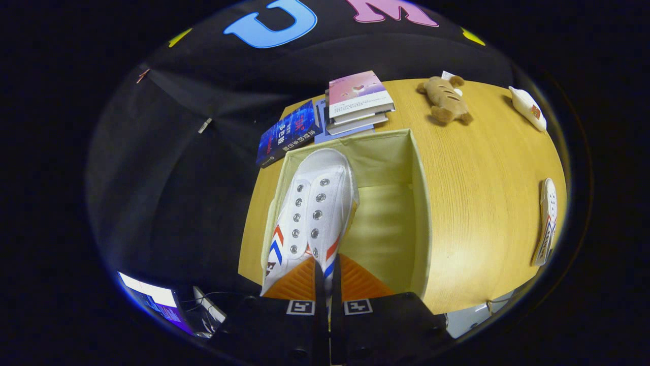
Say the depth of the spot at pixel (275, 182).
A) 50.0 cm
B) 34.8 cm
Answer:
A) 50.0 cm
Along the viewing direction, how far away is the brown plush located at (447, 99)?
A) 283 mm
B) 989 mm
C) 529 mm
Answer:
A) 283 mm
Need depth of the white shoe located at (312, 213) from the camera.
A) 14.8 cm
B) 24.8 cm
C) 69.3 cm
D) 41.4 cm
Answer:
A) 14.8 cm
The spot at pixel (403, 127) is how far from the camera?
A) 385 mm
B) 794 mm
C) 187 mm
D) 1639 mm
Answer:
A) 385 mm
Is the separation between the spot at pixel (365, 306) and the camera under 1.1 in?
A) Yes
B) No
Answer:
B) No
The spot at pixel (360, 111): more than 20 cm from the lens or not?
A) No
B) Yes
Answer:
B) Yes
